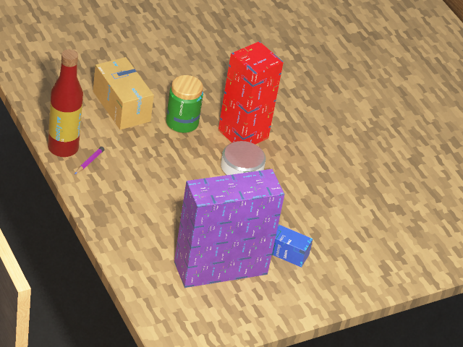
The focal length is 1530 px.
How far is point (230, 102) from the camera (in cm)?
299.2
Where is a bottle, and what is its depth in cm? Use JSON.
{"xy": [66, 108], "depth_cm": 286.6}
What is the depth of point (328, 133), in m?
3.101
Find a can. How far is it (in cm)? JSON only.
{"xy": [242, 157], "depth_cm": 296.3}
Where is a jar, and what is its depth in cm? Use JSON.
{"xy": [184, 104], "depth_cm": 298.6}
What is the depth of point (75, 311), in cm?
347.8
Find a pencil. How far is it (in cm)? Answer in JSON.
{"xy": [90, 159], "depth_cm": 294.2}
